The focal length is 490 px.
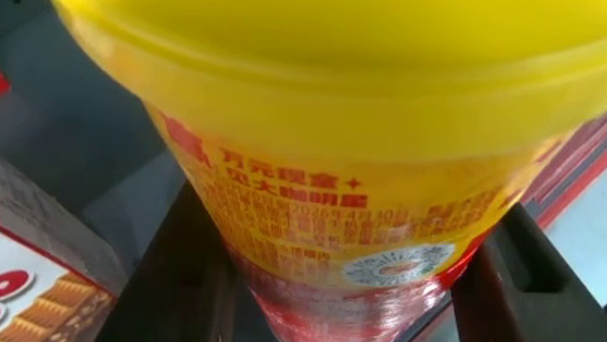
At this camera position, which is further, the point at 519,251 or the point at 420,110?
the point at 519,251

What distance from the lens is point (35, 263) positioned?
158 millimetres

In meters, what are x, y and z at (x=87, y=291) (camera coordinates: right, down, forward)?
(-0.083, 0.046, 0.191)

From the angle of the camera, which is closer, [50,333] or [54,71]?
[50,333]

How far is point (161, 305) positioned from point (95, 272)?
0.467 ft

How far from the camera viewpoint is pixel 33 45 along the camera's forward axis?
0.338 meters

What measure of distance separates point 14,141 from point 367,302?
29.4 cm

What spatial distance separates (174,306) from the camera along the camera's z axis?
0.240ft

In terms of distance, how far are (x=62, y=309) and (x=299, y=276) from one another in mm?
153

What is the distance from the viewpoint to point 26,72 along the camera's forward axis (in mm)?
327

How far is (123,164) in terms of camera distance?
29.5cm

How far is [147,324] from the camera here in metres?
0.070

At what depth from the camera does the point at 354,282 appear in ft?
0.229

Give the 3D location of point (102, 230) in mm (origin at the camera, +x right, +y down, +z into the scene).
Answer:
(-111, 32, 276)

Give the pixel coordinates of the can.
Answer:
(373, 86)

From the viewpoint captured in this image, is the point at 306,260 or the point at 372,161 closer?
the point at 372,161

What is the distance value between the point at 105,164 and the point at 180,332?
249 millimetres

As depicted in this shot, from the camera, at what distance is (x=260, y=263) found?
7.5 centimetres
